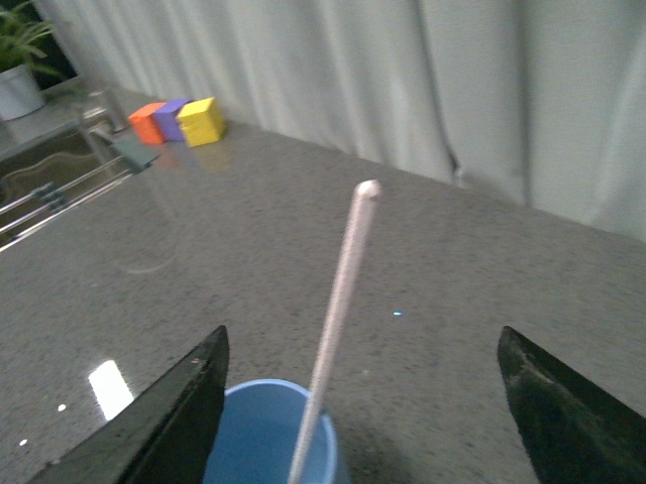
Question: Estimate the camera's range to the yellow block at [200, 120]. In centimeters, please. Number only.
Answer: 70

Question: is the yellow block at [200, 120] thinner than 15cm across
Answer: Yep.

